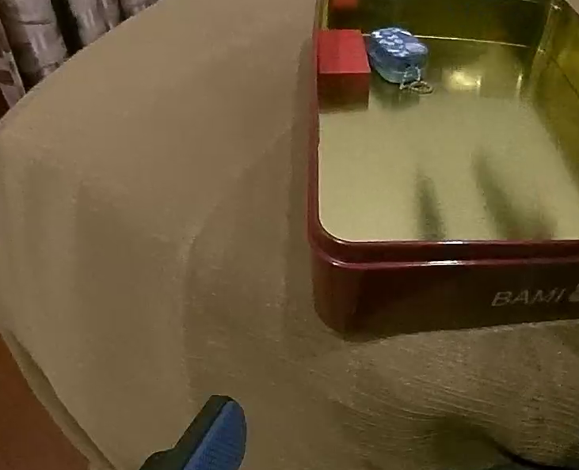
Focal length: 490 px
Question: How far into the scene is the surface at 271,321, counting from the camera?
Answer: Its depth is about 7.6 inches.

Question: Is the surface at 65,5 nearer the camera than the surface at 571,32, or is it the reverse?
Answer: It's the surface at 571,32.

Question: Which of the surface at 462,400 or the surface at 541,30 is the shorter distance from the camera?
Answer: The surface at 462,400, I think.

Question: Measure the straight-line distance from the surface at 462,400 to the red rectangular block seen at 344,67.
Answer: I'd say 7.5 inches.

